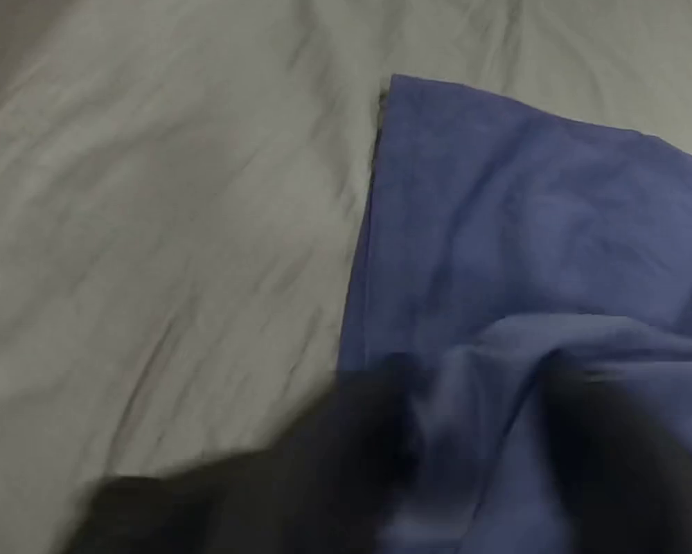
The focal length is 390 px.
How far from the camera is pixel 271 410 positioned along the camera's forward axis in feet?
0.51

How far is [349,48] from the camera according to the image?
0.738 feet

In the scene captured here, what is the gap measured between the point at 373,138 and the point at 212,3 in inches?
6.82

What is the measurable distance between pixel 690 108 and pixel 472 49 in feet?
0.78

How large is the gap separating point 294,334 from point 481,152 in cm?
13.3

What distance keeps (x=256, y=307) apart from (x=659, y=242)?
222 millimetres

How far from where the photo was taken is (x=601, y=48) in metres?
0.26

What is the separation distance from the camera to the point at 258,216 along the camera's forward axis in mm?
182

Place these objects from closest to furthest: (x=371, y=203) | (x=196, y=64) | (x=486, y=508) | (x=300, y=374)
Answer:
1. (x=486, y=508)
2. (x=300, y=374)
3. (x=371, y=203)
4. (x=196, y=64)

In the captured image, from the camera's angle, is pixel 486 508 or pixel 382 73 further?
pixel 382 73

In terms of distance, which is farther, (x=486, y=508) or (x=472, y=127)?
(x=472, y=127)

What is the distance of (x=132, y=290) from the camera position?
16.7 cm

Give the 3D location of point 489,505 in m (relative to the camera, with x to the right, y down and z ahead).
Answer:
(0.041, 0.080, 0.117)

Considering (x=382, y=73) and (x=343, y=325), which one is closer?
(x=343, y=325)

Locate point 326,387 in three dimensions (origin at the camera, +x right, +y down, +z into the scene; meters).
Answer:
(-0.009, 0.044, 0.159)

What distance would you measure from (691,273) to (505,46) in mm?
213

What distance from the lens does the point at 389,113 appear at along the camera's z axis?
0.20 m

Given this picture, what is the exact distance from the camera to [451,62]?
0.744 ft

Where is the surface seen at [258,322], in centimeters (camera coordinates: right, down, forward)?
(-3.7, 1.9, 16.6)

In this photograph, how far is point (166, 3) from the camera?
0.773 feet

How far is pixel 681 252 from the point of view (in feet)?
0.58

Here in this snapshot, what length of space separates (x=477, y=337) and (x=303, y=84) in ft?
0.55

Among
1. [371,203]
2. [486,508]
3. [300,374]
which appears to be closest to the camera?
[486,508]
